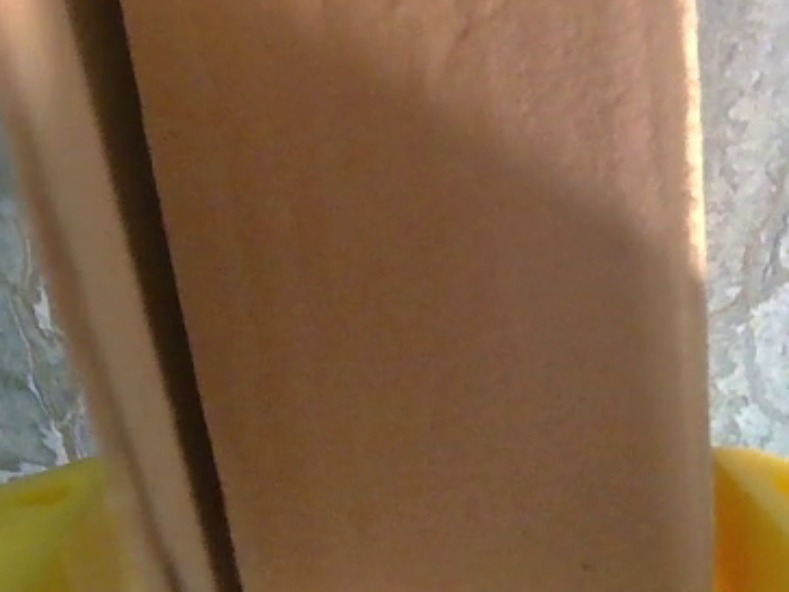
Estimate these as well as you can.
Q1. my fingertips and the paper box at <396, 201>: how far apart?
1) 7 cm
2) 4 cm
A1. 2

